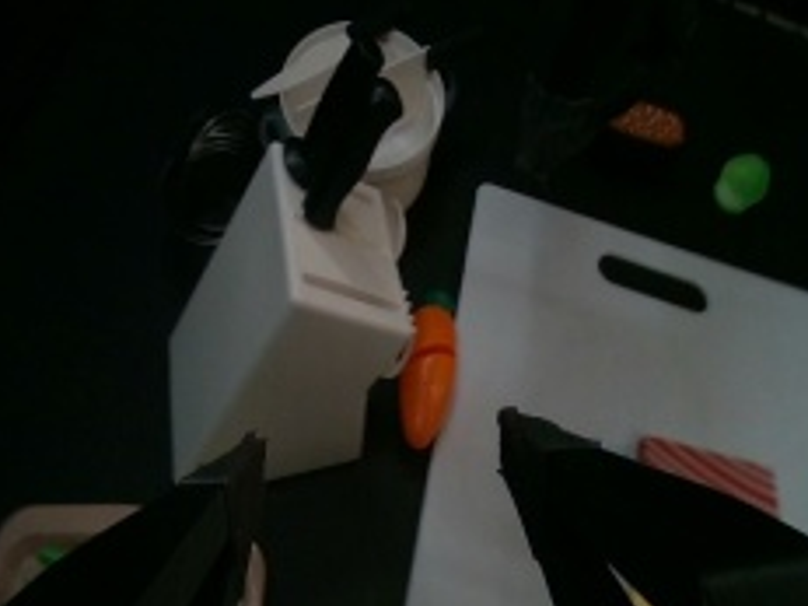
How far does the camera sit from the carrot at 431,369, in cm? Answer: The camera is separated from the carrot at 431,369 by 33.5 cm.
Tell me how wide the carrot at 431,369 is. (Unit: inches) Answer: A gripper closing on the carrot at 431,369 needs an opening of about 1.3 in.
